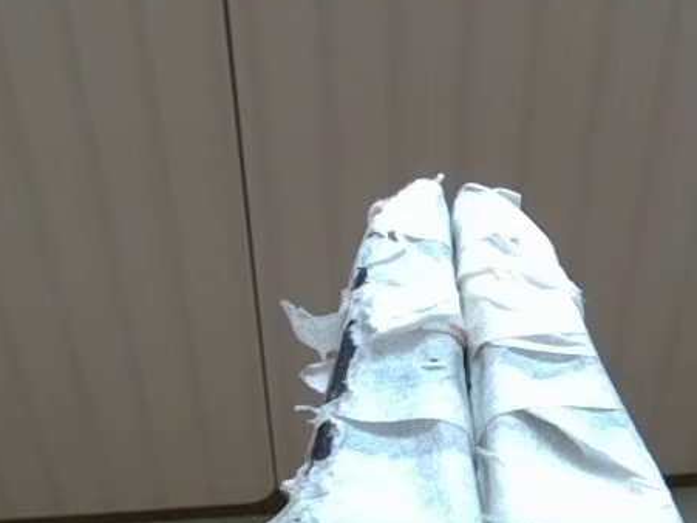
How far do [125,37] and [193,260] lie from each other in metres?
0.177

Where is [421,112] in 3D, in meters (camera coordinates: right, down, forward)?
(0.049, -0.100, 0.679)

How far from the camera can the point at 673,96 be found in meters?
0.687

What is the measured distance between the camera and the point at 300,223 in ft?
2.380

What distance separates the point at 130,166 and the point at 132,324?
0.142 meters

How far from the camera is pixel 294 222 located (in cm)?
72.5

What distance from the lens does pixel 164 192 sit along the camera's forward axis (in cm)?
70.3

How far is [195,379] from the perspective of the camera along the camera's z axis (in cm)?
81.6

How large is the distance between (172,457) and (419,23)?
44.1 centimetres

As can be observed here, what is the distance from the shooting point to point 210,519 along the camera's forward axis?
94.5 centimetres

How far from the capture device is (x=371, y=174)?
0.703 metres

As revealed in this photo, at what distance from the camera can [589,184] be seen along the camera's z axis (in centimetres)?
72.5

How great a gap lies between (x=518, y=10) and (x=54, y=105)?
305 mm

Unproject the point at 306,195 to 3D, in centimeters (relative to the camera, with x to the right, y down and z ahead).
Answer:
(-2.9, -4.6, 71.1)

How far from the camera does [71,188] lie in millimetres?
697

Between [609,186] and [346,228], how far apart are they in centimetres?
19.3

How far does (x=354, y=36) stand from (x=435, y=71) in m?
0.059

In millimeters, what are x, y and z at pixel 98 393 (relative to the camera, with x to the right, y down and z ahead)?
(-204, 108, 820)
